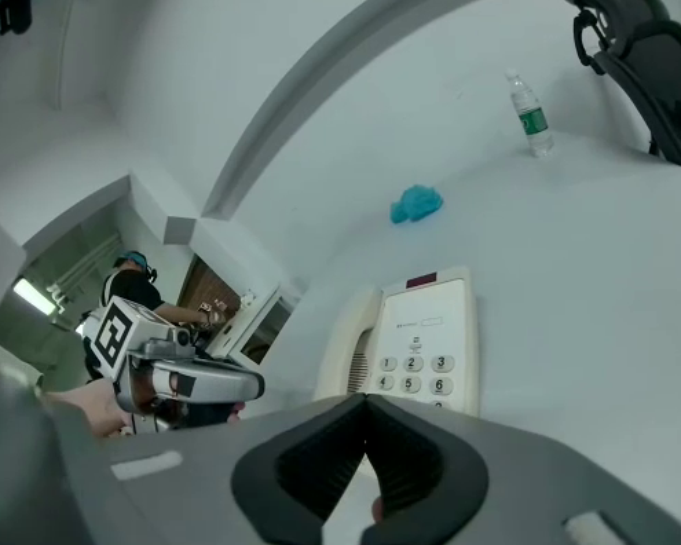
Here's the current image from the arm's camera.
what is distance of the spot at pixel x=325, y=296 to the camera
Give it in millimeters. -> 605 mm.
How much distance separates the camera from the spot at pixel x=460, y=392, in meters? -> 0.120 m.
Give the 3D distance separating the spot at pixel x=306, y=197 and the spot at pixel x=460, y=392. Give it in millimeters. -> 1172 mm.
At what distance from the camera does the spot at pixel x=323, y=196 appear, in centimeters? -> 109.4 cm.
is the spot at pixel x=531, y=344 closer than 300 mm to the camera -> Yes.
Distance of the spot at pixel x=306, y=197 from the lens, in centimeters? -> 114.2 cm.
